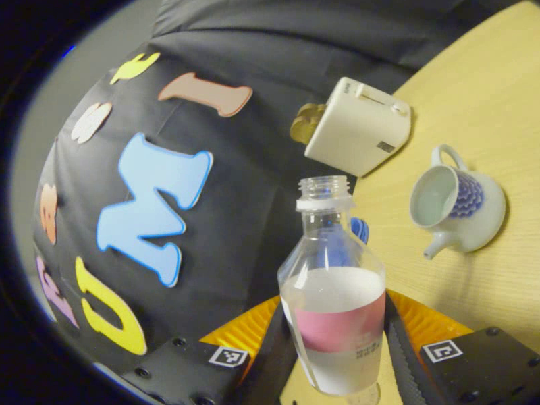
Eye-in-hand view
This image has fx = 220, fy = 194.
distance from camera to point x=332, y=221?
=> Approximately 10.3 cm.
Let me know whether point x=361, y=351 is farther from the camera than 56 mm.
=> Yes.
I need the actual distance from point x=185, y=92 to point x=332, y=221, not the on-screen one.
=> Approximately 65.5 cm.
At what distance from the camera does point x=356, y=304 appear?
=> Approximately 8.5 cm.
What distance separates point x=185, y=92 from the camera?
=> Approximately 54.2 cm.
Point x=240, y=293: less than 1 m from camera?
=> Yes.
